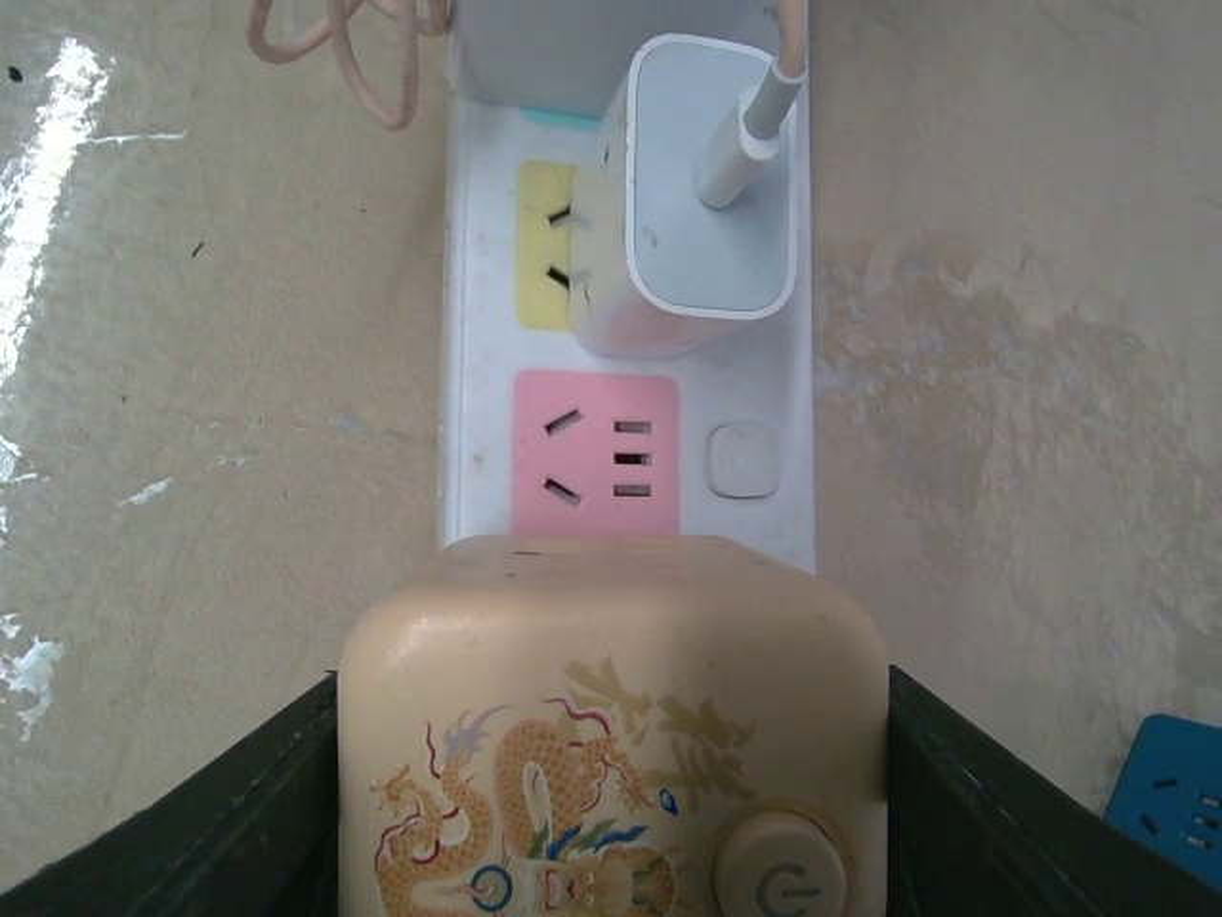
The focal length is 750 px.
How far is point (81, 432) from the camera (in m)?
0.16
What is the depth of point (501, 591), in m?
0.08
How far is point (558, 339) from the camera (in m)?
0.17
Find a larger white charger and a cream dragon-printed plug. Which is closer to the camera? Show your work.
Larger white charger: pixel (663, 291), depth ≈ 12.4 cm
Cream dragon-printed plug: pixel (621, 726), depth ≈ 7.6 cm
Compare the depths: 7.6 < 12.4
Closer to the camera: cream dragon-printed plug
